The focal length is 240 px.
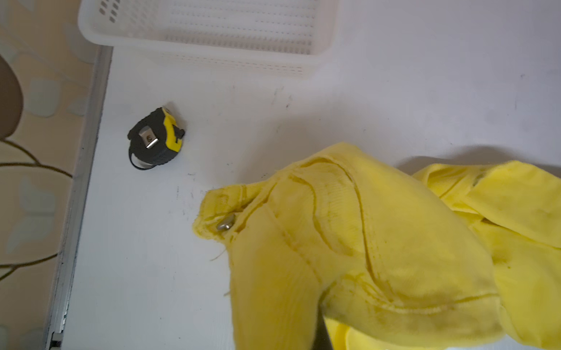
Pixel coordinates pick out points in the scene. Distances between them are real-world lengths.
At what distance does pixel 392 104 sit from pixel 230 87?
264mm

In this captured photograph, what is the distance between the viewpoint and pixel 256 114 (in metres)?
0.393

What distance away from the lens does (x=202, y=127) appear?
1.317 ft

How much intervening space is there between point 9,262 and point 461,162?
0.671 m

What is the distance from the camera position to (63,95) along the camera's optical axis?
0.442m

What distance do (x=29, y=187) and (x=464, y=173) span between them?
0.639 meters

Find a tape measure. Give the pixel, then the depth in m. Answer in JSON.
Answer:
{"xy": [155, 138], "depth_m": 0.367}

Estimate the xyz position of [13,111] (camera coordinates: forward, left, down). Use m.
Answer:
(0.373, 0.382, -0.086)

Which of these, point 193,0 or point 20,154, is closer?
point 20,154

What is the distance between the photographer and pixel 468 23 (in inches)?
14.68

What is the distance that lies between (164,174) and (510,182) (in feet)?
1.634

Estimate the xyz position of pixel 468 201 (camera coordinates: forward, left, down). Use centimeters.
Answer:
(30.9, -25.3, 3.4)

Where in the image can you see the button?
(225, 223)

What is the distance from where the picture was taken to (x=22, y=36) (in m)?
0.379

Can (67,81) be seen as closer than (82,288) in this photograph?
No

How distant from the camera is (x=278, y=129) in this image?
384 mm

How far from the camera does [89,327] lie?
374mm

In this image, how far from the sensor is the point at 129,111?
423mm
